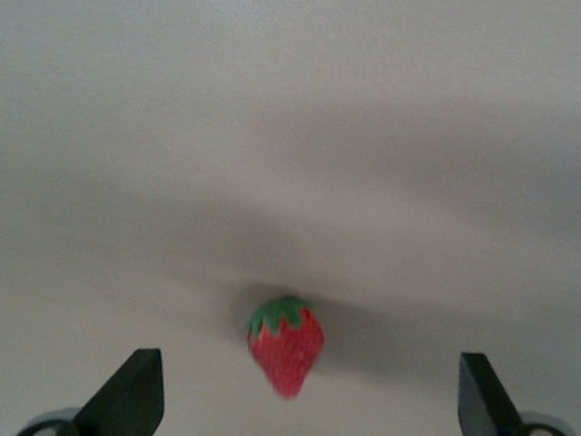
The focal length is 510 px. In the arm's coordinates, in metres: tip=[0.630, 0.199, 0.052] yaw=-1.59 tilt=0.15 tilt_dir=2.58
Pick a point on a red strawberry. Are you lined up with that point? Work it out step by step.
Red strawberry: at (283, 328)
Where the gripper would land: (332, 288)
Gap right in the picture ≈ -0.018 m
Gap up in the picture ≈ -0.008 m
Picture right, in the arm's axes = (cos(yaw), sin(yaw)) = (cos(-1.59), sin(-1.59)) = (-0.019, -1.000)
Picture up, in the arm's axes = (-sin(yaw), cos(yaw)) = (1.000, -0.019)
Move = gap right × picture right + gap up × picture up = -0.018 × (-0.019, -1.000) + (-0.008) × (1.000, -0.019) = (-0.008, 0.018) m
Goal = tip + move = (0.630, 0.199) + (-0.008, 0.018) = (0.622, 0.217) m
Distance to move = √((-0.008)² + 0.018²) = 0.01970 m
Lined up (within 0.02 m)? 0.01970 < 0.02, so yes
